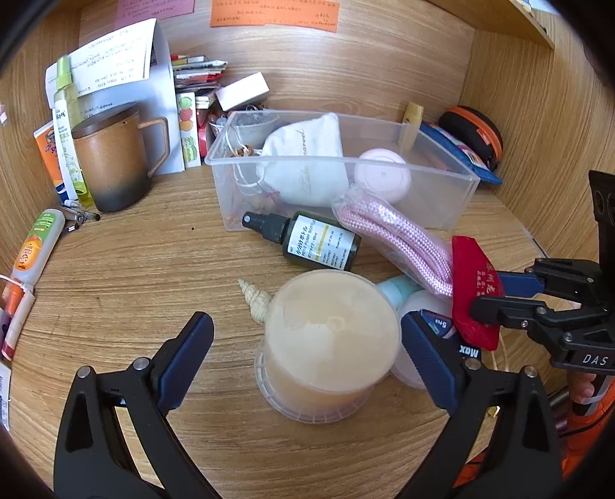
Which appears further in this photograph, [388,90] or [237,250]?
[388,90]

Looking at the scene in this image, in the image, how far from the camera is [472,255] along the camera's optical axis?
0.133m

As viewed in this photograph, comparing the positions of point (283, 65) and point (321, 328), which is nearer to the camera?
point (321, 328)

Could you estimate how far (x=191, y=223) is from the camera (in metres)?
0.211

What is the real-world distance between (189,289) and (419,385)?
175 millimetres

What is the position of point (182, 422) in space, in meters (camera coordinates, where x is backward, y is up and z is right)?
(-0.095, -0.101, -0.073)

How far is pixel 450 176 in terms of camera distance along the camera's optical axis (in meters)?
0.186

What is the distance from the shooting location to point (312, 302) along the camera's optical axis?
0.090 m

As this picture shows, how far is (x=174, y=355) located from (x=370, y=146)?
1.135 feet

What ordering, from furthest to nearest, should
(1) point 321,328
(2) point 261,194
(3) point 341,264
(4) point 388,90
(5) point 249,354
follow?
(4) point 388,90
(2) point 261,194
(3) point 341,264
(5) point 249,354
(1) point 321,328

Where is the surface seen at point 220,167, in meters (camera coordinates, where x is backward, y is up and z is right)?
(-0.158, 0.060, -0.064)

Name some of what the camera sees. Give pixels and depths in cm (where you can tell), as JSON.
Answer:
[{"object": "brown mug", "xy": [112, 165], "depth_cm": 17.4}, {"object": "beige lidded jar", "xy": [330, 345], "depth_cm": 7.9}, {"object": "pouch", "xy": [472, 284], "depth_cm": 12.6}, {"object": "dark spray bottle", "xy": [318, 245], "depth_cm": 16.5}, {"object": "shell", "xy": [256, 299], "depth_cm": 14.8}, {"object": "clear plastic bin", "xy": [441, 192]}]

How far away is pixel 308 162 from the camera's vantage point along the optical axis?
0.166 meters

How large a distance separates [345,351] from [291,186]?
137 mm

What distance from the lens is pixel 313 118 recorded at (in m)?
0.278

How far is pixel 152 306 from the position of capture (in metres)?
0.146

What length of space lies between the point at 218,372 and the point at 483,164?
0.476m

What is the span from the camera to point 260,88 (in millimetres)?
271
